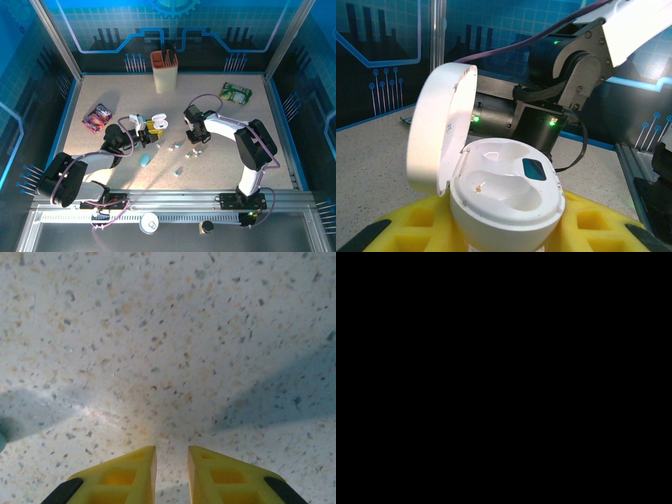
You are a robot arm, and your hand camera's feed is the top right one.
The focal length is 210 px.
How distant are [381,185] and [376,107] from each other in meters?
0.366

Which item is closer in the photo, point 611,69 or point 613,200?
point 611,69

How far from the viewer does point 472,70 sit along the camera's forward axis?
0.079 metres

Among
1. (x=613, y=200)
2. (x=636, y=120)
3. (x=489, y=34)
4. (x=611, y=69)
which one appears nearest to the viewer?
(x=611, y=69)

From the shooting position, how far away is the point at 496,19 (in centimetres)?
70.8

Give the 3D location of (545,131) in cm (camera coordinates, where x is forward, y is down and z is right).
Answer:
(22.5, 0.6, 4.6)

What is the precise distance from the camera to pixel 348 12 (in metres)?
0.497

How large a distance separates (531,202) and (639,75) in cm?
71.3

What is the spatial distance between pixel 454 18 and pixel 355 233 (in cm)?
72.4

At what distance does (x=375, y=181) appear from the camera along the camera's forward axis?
373 millimetres

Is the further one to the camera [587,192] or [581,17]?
[587,192]

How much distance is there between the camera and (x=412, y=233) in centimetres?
5.5

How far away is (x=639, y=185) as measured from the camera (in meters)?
0.476

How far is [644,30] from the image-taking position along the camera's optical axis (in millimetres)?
209

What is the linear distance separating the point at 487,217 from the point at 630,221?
4.4cm

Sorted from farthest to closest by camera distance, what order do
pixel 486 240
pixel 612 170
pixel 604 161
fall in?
pixel 604 161 > pixel 612 170 > pixel 486 240

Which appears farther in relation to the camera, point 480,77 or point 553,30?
point 553,30

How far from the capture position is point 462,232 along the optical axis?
63 mm

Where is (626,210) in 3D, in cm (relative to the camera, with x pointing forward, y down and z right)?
(40.4, 17.0, 24.4)

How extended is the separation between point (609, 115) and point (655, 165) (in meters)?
0.324

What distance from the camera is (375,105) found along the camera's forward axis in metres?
0.634

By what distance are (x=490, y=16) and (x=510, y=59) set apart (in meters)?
0.159

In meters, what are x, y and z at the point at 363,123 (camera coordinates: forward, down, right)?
(0.560, -0.004, -0.390)
